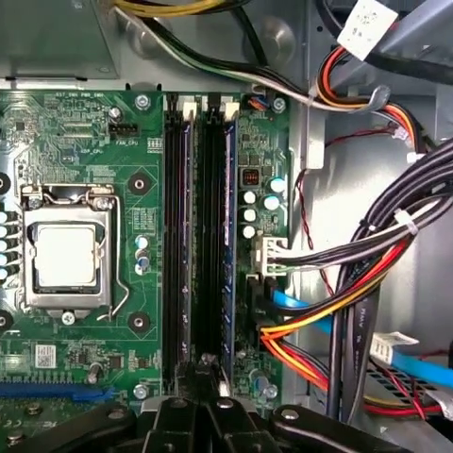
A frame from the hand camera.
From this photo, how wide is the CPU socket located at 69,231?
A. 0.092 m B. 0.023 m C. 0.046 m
C.
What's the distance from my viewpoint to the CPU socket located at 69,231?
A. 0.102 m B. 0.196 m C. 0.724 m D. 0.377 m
B.
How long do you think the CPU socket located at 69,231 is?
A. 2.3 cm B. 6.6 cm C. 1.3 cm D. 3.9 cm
B.
